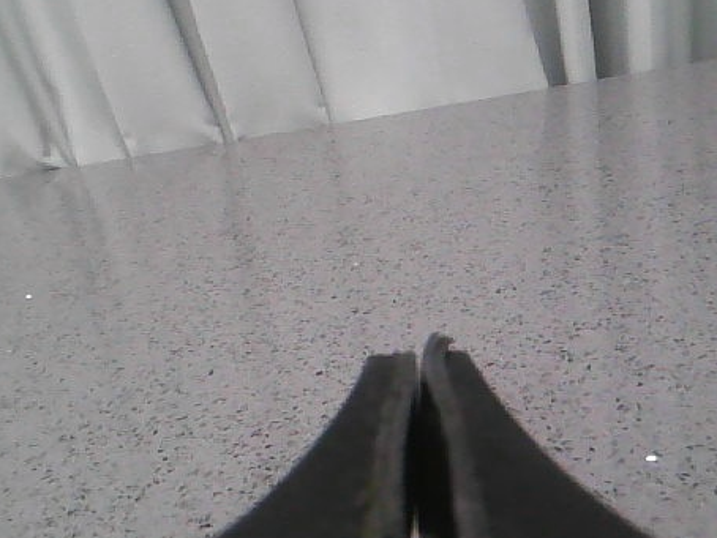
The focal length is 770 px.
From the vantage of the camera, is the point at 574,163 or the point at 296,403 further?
the point at 574,163

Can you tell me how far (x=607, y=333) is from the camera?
29.3 centimetres

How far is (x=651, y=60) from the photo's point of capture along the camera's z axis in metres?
0.662

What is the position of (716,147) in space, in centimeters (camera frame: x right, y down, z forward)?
(21.6, -7.3, 45.2)

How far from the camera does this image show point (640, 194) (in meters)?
0.410

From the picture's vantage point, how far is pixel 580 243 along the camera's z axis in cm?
36.8

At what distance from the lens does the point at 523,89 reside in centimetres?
66.7

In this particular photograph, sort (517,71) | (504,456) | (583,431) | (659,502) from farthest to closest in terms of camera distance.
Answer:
1. (517,71)
2. (583,431)
3. (659,502)
4. (504,456)

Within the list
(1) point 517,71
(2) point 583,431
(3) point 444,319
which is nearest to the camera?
(2) point 583,431

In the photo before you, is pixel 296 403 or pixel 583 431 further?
pixel 296 403

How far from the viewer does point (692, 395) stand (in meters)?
0.250

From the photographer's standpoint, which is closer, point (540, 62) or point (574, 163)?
point (574, 163)

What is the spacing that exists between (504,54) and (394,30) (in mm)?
98

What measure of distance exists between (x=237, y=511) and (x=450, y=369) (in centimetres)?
15.6

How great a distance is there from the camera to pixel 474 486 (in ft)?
0.260

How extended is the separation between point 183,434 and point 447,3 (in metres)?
0.468

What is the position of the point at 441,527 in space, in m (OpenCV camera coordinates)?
(0.009, 0.029, 0.088)

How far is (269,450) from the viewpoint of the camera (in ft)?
0.893

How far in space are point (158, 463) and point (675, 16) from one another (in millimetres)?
592

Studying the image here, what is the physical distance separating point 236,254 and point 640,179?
233 mm

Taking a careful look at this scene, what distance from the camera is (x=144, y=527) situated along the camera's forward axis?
25.1 centimetres

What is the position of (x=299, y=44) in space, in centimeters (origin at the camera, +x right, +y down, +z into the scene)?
(-5.1, -19.2, 66.0)

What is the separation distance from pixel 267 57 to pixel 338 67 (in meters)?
0.062
